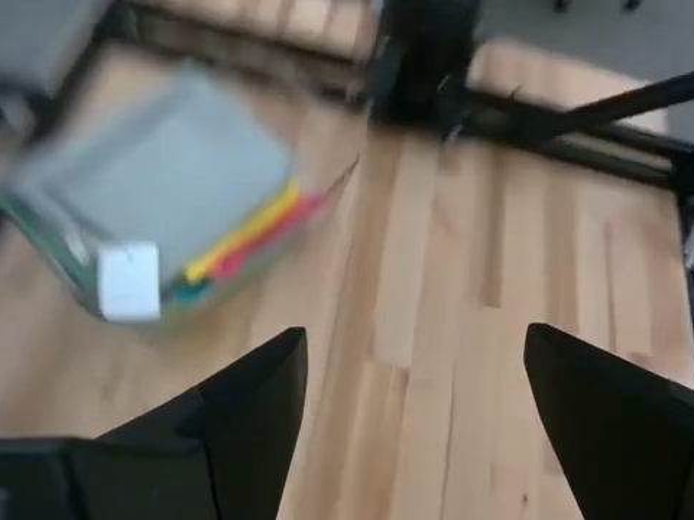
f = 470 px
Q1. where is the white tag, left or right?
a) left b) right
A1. a

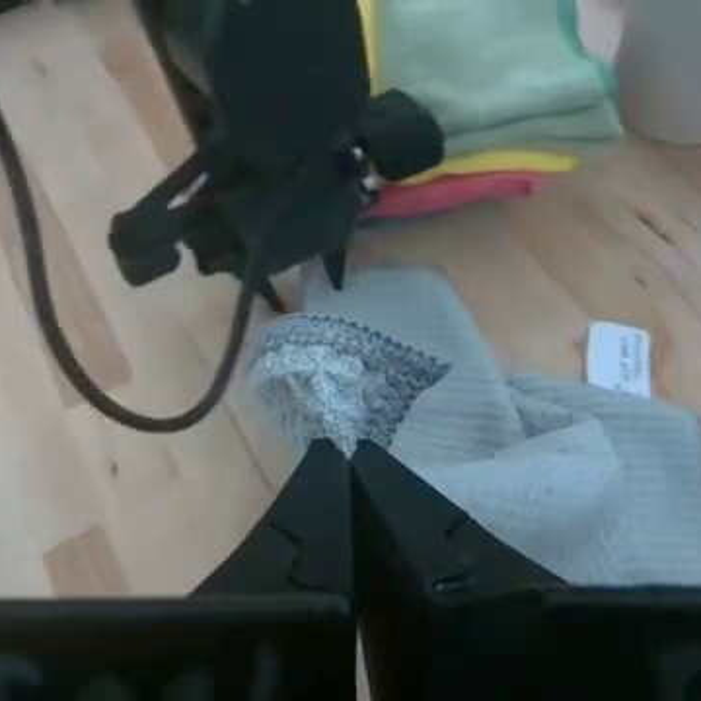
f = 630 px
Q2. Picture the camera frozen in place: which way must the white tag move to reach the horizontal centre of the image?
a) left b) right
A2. a

